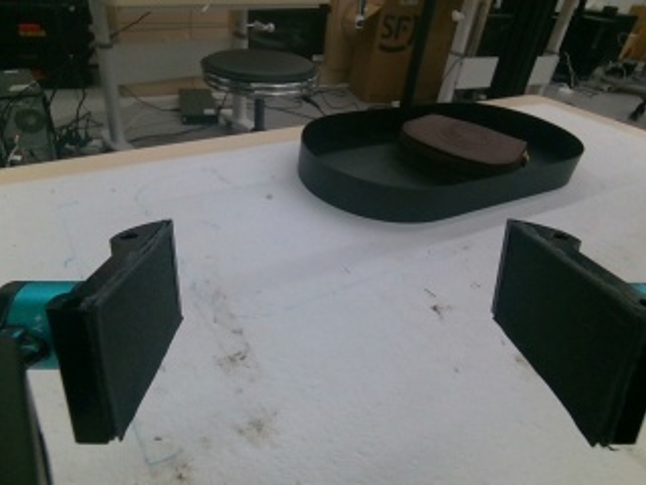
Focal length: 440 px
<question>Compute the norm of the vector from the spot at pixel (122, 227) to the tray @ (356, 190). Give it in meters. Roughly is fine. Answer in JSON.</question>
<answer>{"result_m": 0.17}</answer>
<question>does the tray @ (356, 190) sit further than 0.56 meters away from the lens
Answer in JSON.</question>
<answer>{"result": false}</answer>
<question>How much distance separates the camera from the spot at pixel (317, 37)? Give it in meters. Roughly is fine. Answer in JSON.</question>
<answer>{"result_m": 2.72}</answer>
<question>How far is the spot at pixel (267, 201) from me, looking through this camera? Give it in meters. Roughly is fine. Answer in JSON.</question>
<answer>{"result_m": 0.34}</answer>
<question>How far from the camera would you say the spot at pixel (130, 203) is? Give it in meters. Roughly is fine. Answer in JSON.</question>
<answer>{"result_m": 0.31}</answer>
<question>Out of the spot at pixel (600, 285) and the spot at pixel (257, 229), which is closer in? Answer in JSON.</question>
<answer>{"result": "spot at pixel (600, 285)"}</answer>
